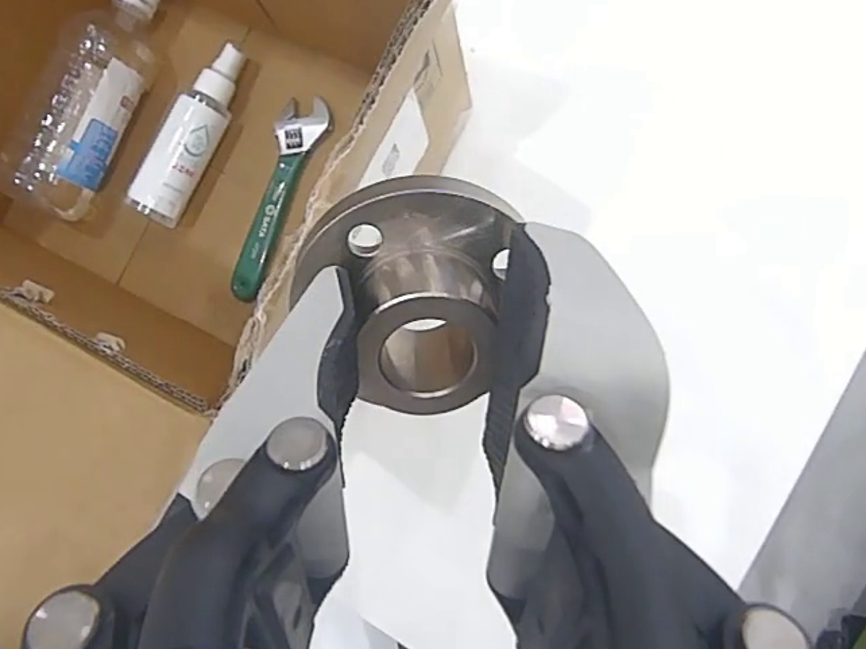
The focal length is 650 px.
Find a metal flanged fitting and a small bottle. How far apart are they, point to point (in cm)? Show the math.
Metal flanged fitting: pixel (418, 246), depth: about 12.7 cm
Small bottle: pixel (53, 166), depth: about 43.6 cm
Offset in the image plane: about 26.3 cm
Depth offset = 43.6 - 12.7 = 30.9 cm
Straight-line distance = sqrt(offset in the image plane^2 + depth offset^2) = sqrt(26.3^2 + 30.9^2) = 40.6 cm
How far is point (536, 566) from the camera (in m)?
0.09
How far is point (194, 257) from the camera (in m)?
0.47
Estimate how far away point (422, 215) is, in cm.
12.8
